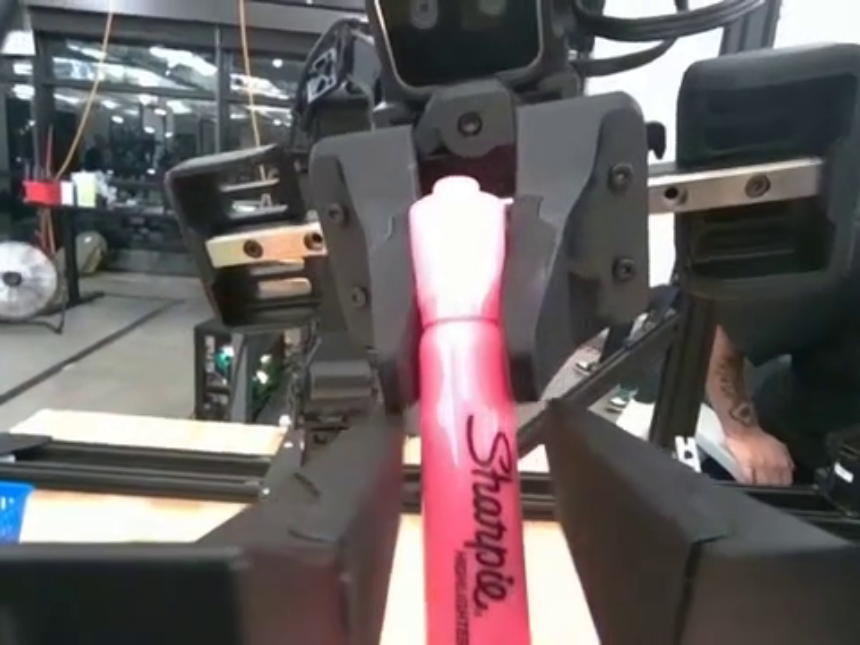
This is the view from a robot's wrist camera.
Input: How far are you from the pink Sharpie marker at (459, 447)? Measure from the fingertips. Measure in millimetres.
Output: 15 mm, roughly.
